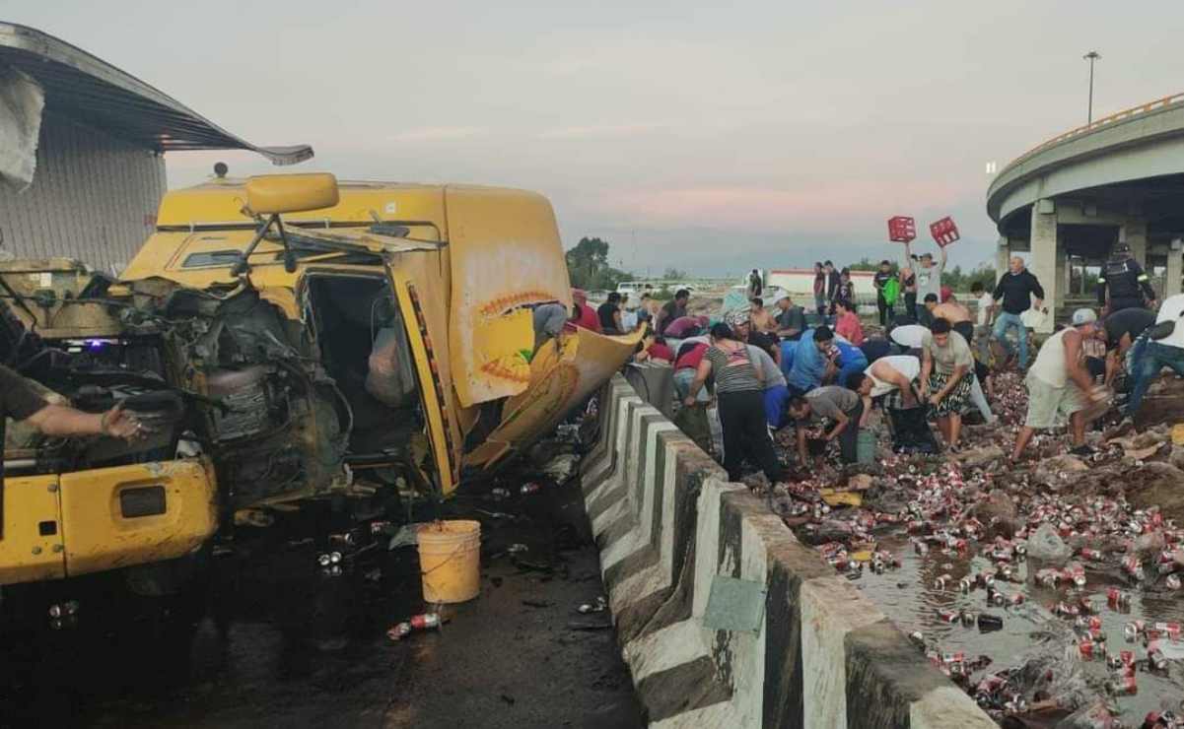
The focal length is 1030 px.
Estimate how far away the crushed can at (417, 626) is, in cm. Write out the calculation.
Edge pixels: (387, 634), (441, 617)
True span ≈ 29.9 cm
Apparent span = sqrt((441 - 387)^2 + (634 - 617)^2) = 57 px
Depth = focal length * true span / apparent span = 1030 * 29.9 / 57 = 540.3 cm
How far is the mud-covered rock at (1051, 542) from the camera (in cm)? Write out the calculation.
Edge pixels: (1035, 528), (1063, 563)
True span ≈ 29.2 cm
Apparent span = sqrt((1063 - 1035)^2 + (563 - 528)^2) = 45 px
Depth = focal length * true span / apparent span = 1030 * 29.2 / 45 = 668.4 cm
